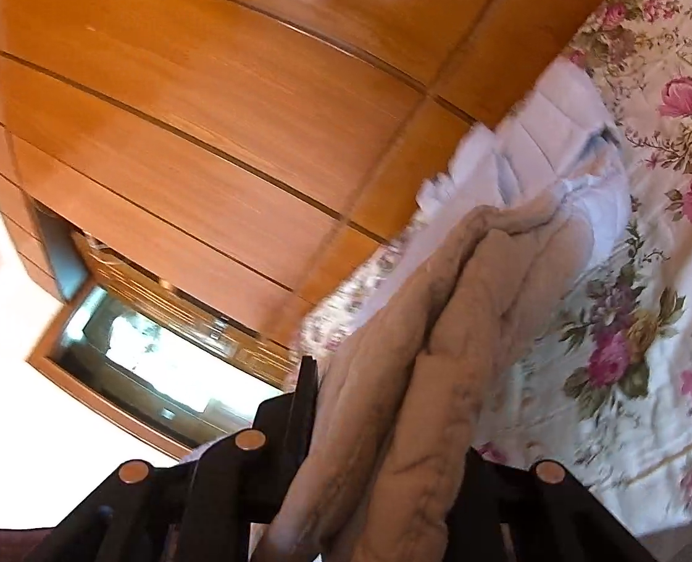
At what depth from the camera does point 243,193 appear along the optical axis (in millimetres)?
974

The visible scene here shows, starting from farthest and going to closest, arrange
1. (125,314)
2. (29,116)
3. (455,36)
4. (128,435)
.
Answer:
(125,314)
(128,435)
(29,116)
(455,36)

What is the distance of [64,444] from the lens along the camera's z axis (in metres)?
2.119

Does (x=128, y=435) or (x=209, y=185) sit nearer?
(x=209, y=185)

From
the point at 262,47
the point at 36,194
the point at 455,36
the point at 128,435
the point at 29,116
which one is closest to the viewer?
the point at 455,36

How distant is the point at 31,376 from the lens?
86.23 inches

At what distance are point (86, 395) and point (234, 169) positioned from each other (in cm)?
254.5

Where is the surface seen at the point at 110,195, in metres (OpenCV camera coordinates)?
(-0.845, -0.308, 1.163)

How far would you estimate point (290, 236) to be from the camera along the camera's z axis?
3.428 feet

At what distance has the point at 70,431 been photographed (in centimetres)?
219.5

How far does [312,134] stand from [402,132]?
0.198m

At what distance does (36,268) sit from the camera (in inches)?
81.01

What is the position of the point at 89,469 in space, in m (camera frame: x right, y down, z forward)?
(-1.909, 1.429, 2.142)

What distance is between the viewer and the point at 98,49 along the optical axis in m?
0.718

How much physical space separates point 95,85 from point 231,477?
1177mm

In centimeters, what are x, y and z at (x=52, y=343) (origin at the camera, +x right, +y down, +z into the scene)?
(-233.6, 50.9, 237.1)

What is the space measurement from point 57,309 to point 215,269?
7.468ft

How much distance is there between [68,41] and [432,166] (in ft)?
3.464

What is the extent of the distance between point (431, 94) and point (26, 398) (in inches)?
128.55

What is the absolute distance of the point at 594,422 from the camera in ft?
0.602

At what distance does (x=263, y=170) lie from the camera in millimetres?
901

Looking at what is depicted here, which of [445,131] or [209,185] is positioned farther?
[209,185]

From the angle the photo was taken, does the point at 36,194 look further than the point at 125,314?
No
